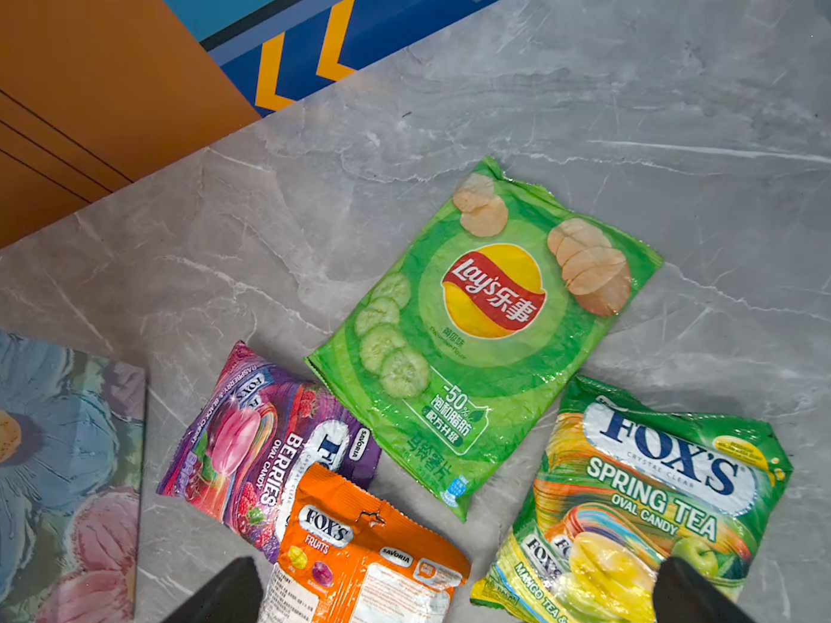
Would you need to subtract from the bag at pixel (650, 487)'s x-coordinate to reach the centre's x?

yes

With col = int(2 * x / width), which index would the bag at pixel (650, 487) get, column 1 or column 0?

column 1

